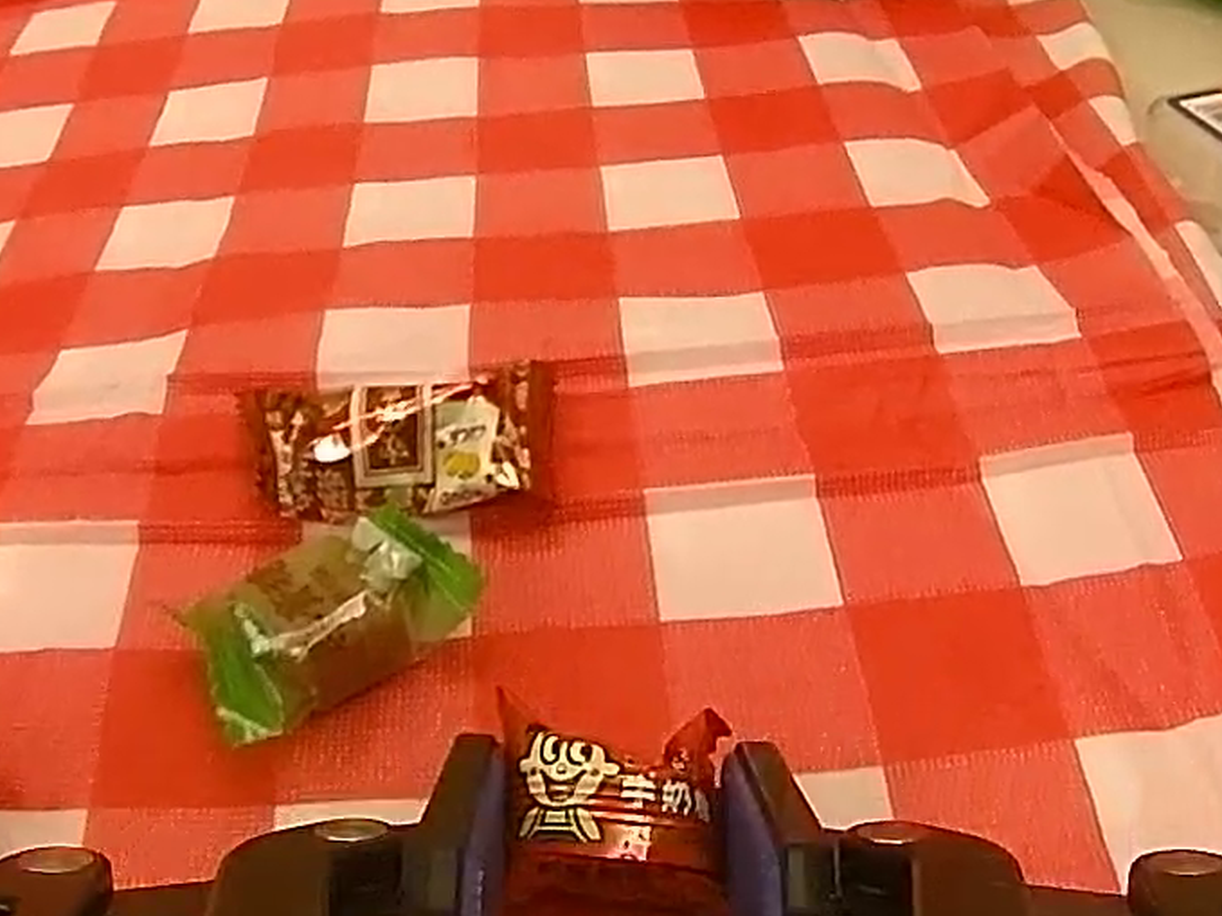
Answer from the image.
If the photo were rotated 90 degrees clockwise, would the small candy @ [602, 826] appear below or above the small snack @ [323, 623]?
below

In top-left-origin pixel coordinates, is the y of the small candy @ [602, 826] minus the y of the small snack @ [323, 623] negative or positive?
positive

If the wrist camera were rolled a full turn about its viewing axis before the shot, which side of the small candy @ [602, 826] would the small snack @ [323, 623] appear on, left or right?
left

